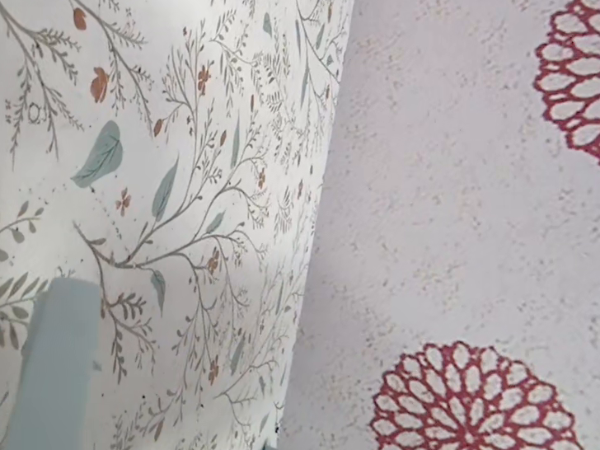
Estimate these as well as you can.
Checking the point at (488, 267) against the point at (205, 262), the one with less depth is the point at (205, 262).
Out of the point at (476, 447) and the point at (149, 199), the one further from the camera is the point at (476, 447).
The distance between the lens and the point at (475, 235) is 26.9 inches.
Given the point at (204, 294) and the point at (255, 390), the farther one from the lens is the point at (255, 390).
The direct distance between the point at (204, 294) and the point at (475, 235) works out to 16.4 inches.
The real-world distance between the point at (488, 267) and the point at (255, 390) is approximately 11.7 inches.
From the point at (149, 199) to the point at (476, 447) it is 20.7 inches.
